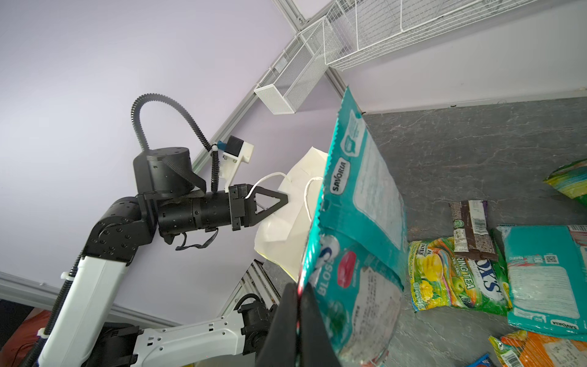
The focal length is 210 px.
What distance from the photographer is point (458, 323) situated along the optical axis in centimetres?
34.2

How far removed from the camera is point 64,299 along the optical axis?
0.298m

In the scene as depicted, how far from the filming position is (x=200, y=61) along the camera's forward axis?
1.986 feet

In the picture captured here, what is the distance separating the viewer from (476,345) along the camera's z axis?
0.316 metres

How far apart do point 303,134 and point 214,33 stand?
415 millimetres

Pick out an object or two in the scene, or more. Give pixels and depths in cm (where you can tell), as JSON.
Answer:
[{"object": "dark brown bar", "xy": [473, 228], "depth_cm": 37.7}, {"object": "teal packet", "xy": [547, 273]}]

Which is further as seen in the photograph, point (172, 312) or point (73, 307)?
point (172, 312)

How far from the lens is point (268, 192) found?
1.209 feet

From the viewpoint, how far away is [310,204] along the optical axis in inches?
14.64

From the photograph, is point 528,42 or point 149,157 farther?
point 528,42

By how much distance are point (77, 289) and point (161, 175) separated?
186 millimetres

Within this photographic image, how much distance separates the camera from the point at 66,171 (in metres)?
0.507

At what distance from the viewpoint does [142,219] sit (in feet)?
0.973

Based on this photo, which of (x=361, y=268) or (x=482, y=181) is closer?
(x=361, y=268)

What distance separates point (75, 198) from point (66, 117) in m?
0.186

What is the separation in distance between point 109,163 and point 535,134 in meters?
0.990

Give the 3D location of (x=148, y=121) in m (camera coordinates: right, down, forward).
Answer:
(-0.410, -0.143, 0.570)

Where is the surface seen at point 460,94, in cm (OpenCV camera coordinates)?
(46.2, -21.6, 58.1)
